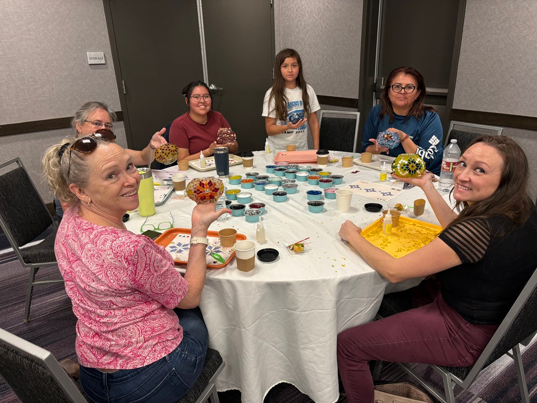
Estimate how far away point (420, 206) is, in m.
1.79
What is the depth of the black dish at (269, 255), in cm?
143.4
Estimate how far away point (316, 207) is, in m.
1.84
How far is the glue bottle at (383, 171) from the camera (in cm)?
229.9
